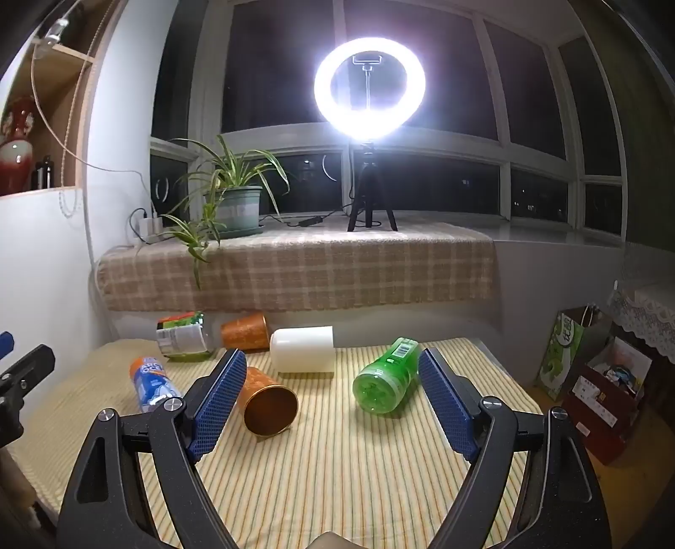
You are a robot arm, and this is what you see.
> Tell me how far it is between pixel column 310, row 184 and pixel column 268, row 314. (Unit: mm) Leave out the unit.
837
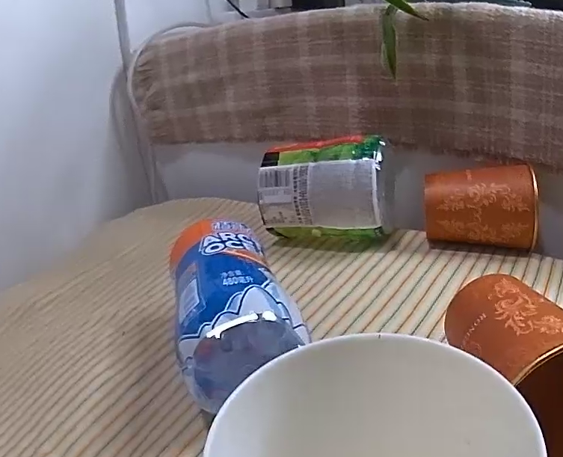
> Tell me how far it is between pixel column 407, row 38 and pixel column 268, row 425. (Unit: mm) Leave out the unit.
336
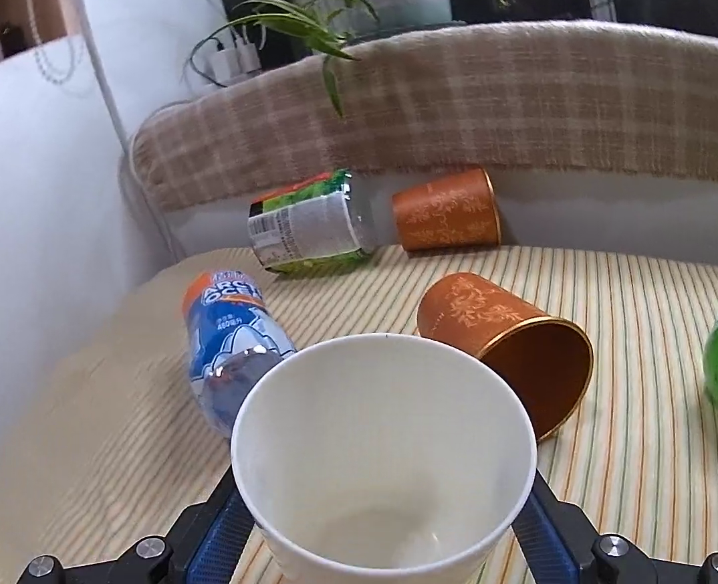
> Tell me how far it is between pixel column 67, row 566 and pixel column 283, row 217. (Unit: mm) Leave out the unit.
310
